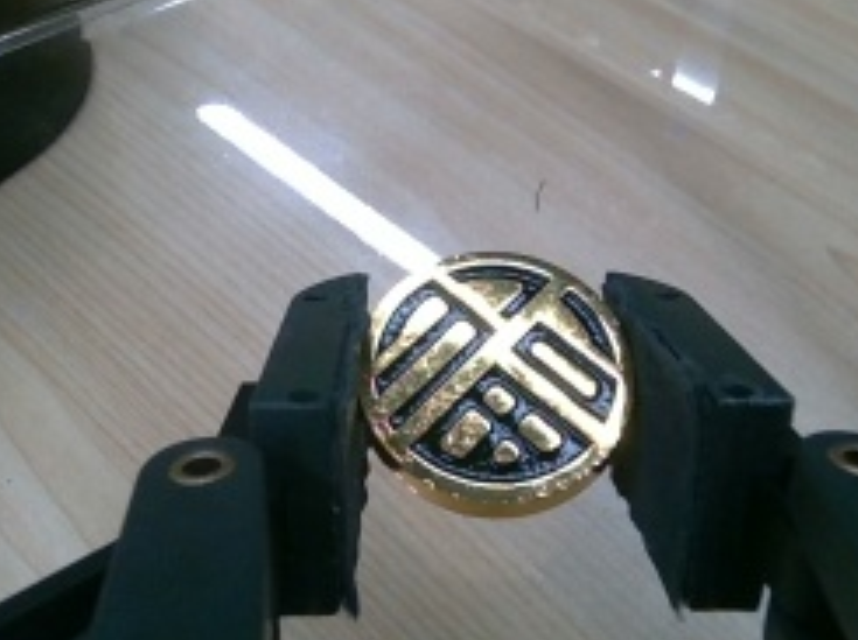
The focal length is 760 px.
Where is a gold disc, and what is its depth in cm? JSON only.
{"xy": [495, 393], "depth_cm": 8.7}
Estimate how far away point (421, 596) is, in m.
0.154
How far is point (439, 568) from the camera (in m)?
0.157
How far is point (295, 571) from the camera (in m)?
0.074
